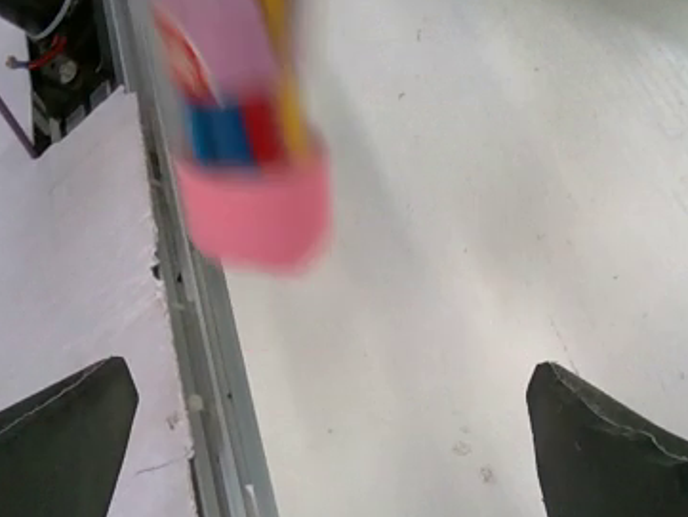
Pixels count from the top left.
farthest of pixel (363, 172) and pixel (563, 311): pixel (363, 172)
estimated depth of pixel (431, 222) (millimetres): 344
est. distance pixel (593, 304) to pixel (141, 481) (millimetres): 261
pixel (141, 481) farther than pixel (610, 18) by (millimetres): 85
camera depth of pixel (593, 304) (millimetres): 286
camera depth of pixel (363, 71) (millimetres): 401
true distance pixel (610, 18) to pixel (431, 222) (millimetres): 115
